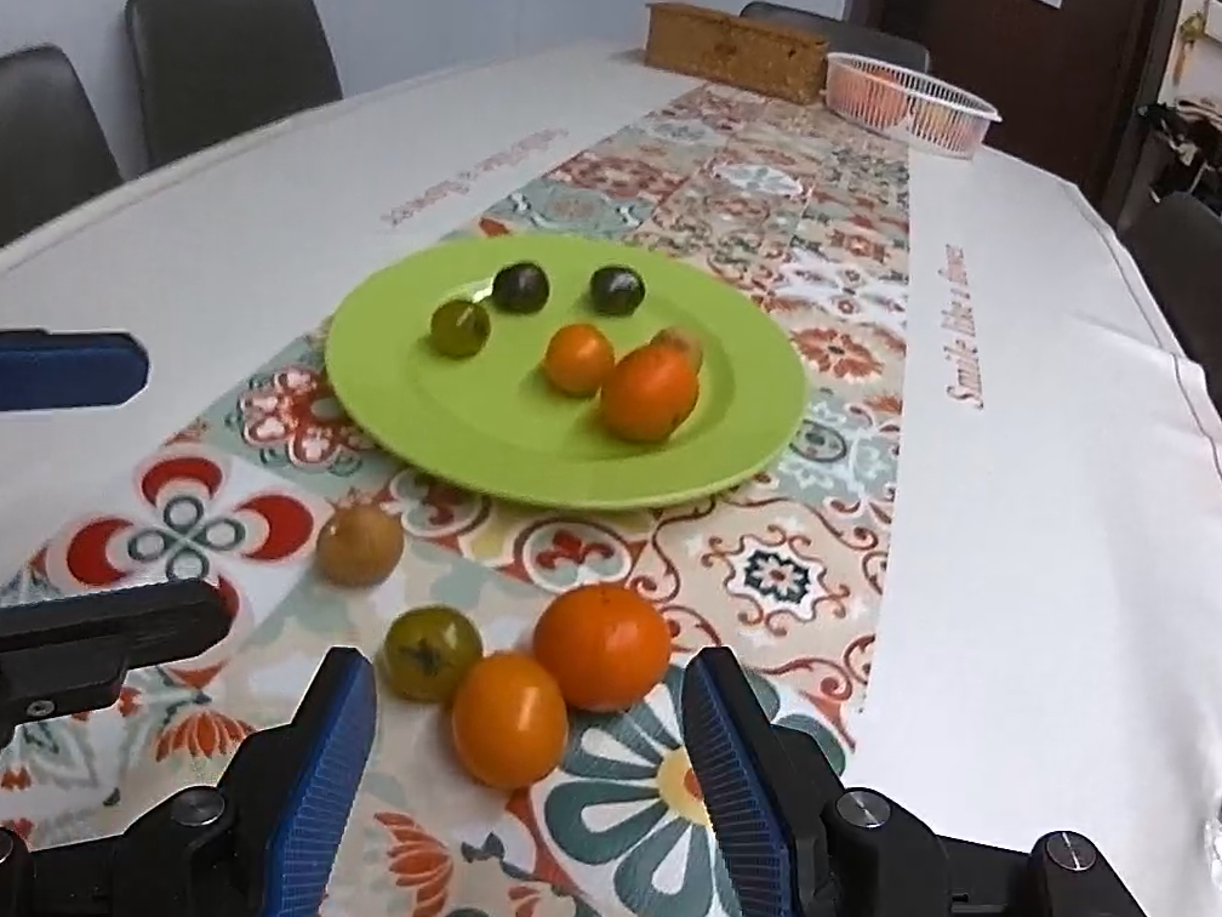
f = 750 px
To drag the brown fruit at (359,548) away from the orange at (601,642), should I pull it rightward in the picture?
no
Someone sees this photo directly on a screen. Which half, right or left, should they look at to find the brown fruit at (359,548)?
left
